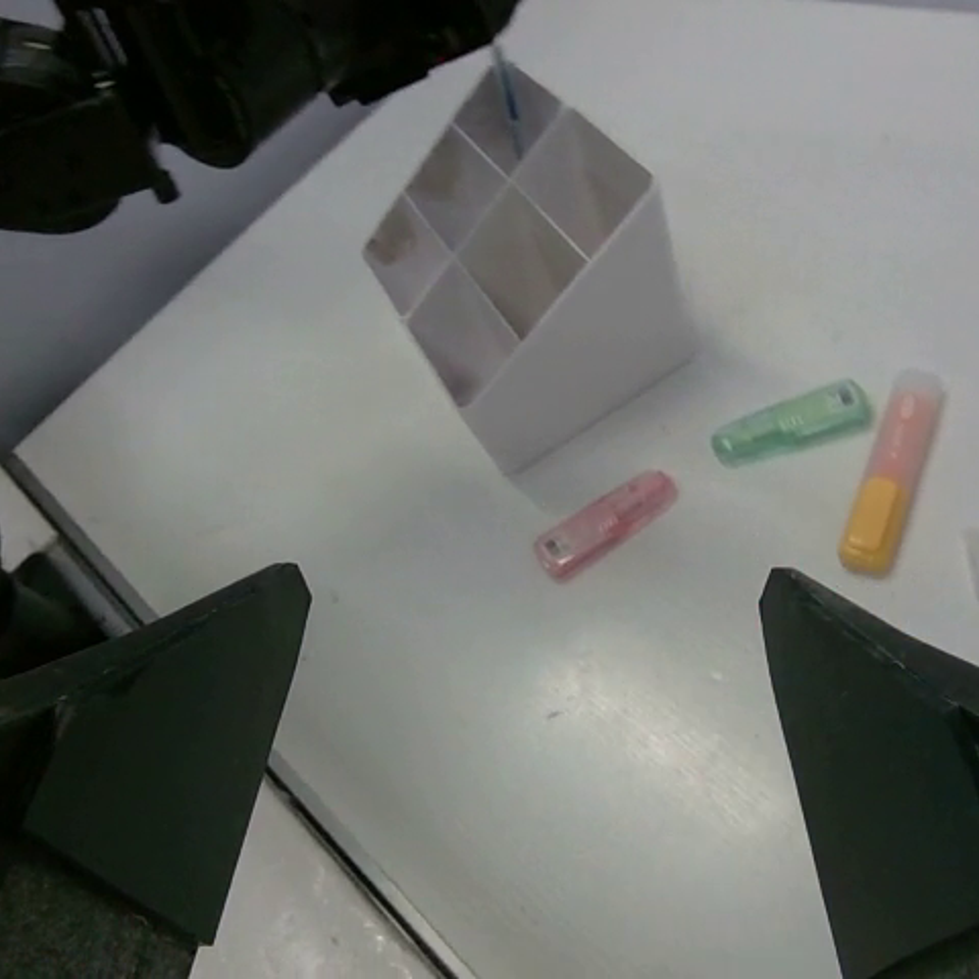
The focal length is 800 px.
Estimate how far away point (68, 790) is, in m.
0.080
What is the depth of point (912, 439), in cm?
40.5
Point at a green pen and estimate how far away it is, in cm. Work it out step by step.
Location: (831, 413)
Edge pixels: (717, 452), (865, 400)
Apparent span = √((865 − 717)² + (452 − 400)²) = 157 px
Actual span ≈ 8.2 cm
Depth = focal length × actual span / apparent span = 800 × 8.2 / 157 = 41.8 cm
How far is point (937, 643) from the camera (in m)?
0.360
